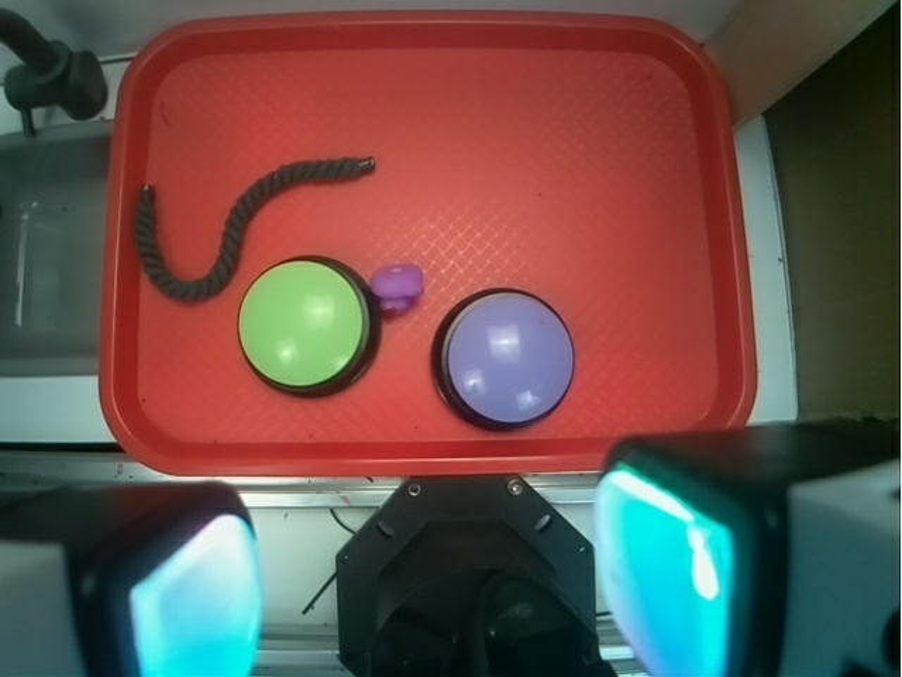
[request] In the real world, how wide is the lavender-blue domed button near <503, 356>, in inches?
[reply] 3.1in
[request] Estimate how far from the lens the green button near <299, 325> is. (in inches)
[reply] 10.3in
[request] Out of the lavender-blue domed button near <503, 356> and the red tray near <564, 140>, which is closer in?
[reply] the lavender-blue domed button
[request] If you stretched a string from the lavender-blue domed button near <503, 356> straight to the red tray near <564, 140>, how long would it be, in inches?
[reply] 6.3in
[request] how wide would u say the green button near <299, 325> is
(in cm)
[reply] 7.3cm
